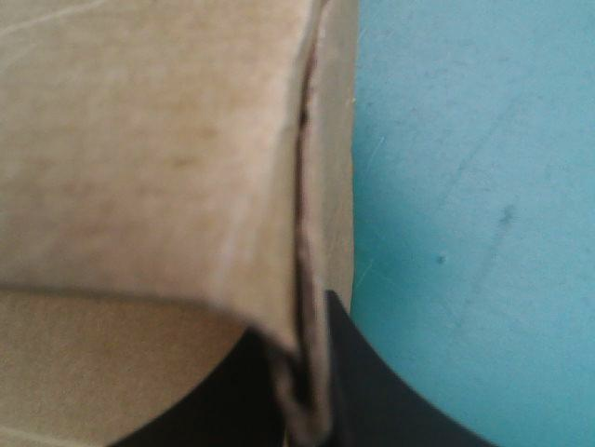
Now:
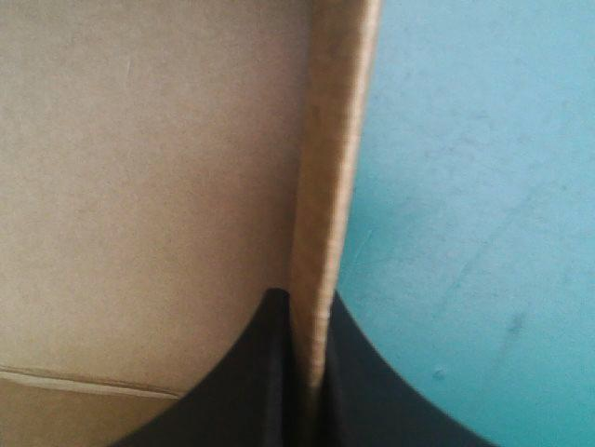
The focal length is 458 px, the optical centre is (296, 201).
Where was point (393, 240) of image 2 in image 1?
[401, 144]
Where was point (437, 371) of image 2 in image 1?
[440, 256]
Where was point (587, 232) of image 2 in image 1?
[562, 134]
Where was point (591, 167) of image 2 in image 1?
[562, 80]
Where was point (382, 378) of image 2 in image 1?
on the gripper
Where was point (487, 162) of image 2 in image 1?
[475, 79]
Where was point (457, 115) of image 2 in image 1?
[449, 43]
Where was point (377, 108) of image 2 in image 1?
[386, 40]
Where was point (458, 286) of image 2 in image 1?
[455, 182]
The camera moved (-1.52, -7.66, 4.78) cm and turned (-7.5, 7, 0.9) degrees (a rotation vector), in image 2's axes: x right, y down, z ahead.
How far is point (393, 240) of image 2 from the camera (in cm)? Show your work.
Match in image 1: (401, 144)
Lens distortion: small
Without the rotation = (401, 144) rotated by (7.5, -7, -0.9) degrees = (344, 82)
Shift in y = 82 - 240 = -158 px
Pixels from centre = 82 - 201 = -119 px
Depth = (focal length * move down - pixels from centre * move ahead) / shift = (458 * (-7.66) - (-119) * 4.78) / (-158) = (-3508.28 - (-568.82)) / (-158) = -2939.46 / (-158) = 18.6 cm
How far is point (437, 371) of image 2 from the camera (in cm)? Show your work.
Match in image 1: (440, 256)
Lens distortion: small
Without the rotation = (440, 256) rotated by (7.5, -7, -0.9) degrees = (380, 193)
Shift in y = 193 - 371 = -178 px
Pixels from centre = 193 - 201 = -8 px
Depth = (focal length * move down - pixels from centre * move ahead) / shift = (458 * (-7.66) - (-8) * 4.78) / (-178) = (-3508.28 - (-38.24)) / (-178) = -3470.04 / (-178) = 19.5 cm
